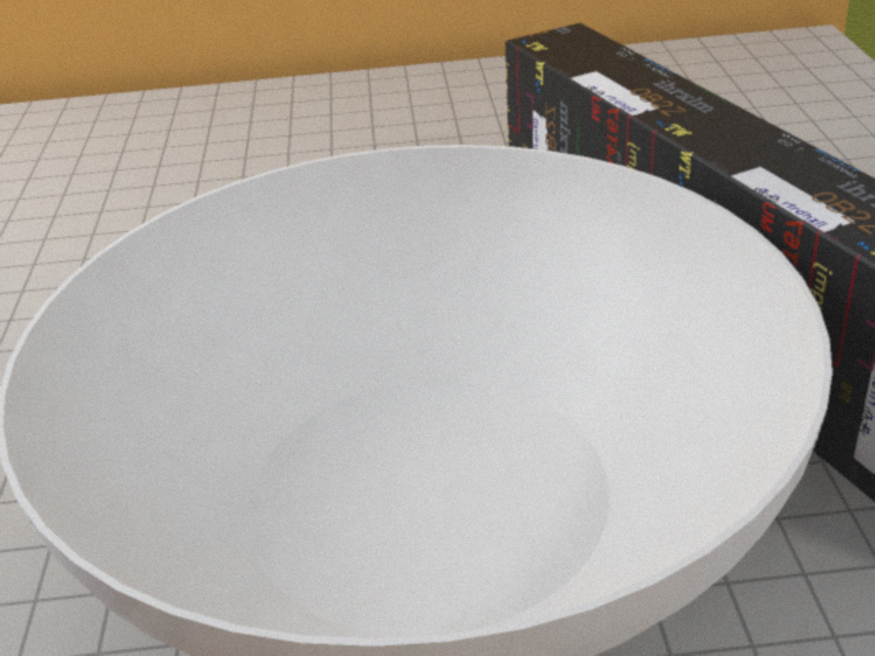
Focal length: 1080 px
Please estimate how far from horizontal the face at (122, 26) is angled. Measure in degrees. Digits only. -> 90
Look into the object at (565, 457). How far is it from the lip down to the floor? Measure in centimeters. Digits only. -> 5.7
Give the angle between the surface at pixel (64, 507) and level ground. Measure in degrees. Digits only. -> 61
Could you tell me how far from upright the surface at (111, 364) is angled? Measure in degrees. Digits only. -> 33
